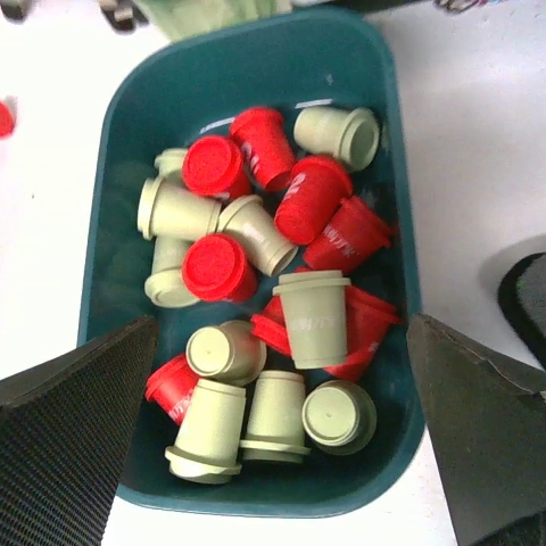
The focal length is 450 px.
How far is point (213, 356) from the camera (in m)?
0.220
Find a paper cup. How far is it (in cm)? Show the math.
Location: (274, 431)
Endpoints: (274, 371), (274, 461)
Size in the image = 461 - 371 = 90 px
Actual size ≈ 4.3 cm
Depth = focal length × actual size / size in the image = 450 × 4.3 / 90 = 21.5 cm
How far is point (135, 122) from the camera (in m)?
0.272
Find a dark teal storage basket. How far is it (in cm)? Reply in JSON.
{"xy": [290, 61], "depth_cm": 26.0}
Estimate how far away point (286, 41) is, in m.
0.249
